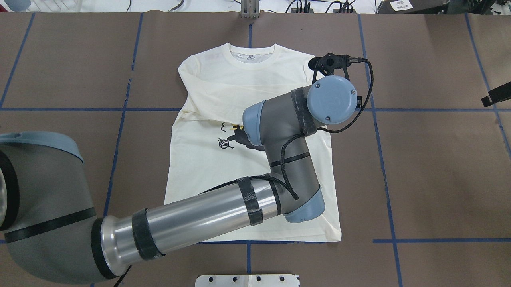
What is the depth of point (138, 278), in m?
0.721
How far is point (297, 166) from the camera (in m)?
0.467
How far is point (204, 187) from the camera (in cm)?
80.5
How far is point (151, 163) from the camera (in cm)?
82.8
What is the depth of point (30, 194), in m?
0.371
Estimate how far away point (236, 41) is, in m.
0.990
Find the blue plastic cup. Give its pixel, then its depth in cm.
(15, 5), 107.5 cm
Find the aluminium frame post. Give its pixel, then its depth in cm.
(249, 8), 98.9 cm
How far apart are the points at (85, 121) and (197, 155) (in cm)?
37.7
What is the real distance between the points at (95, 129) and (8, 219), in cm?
56.0
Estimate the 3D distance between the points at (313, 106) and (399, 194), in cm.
53.6
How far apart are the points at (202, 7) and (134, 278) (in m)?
1.043
